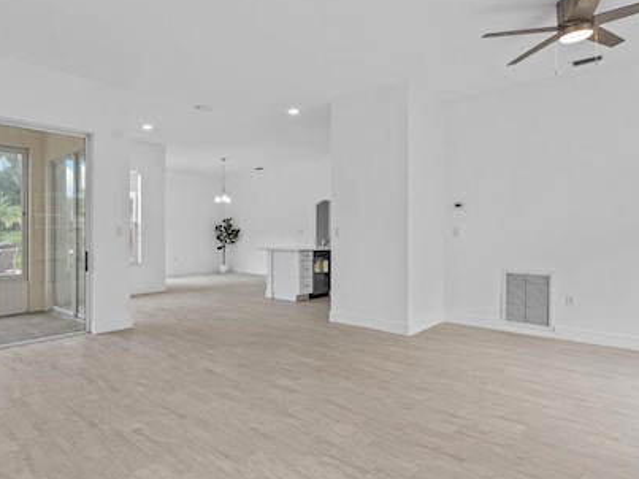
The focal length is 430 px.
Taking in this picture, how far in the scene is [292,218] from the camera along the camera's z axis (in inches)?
450

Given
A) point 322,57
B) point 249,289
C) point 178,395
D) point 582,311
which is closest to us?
point 178,395

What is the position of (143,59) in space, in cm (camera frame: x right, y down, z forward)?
(-180, -183, 412)

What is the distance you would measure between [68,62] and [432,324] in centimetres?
514

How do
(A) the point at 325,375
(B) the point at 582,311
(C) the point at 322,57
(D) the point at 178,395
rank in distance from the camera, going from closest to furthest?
(D) the point at 178,395
(A) the point at 325,375
(C) the point at 322,57
(B) the point at 582,311

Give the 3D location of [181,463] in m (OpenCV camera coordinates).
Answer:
(-0.72, 1.16, 2.13)

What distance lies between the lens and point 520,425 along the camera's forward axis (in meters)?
2.84

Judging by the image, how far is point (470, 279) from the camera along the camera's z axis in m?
5.83

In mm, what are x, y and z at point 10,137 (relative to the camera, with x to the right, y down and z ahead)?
(-3411, -1130, 4291)

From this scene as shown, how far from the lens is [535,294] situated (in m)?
5.37

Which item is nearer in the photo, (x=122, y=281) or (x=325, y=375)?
(x=325, y=375)

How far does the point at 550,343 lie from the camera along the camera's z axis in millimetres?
5006

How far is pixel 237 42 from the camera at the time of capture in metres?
3.86

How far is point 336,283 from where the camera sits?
572cm

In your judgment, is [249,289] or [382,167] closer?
[382,167]

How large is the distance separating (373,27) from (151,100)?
3.22 meters

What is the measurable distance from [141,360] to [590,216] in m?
4.90

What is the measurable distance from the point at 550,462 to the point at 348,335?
2.74 m

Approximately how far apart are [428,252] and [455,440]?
10.5 ft

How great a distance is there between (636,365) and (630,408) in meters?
1.27

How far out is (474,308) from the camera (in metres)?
5.77

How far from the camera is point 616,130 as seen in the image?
193 inches

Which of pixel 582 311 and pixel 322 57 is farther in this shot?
pixel 582 311
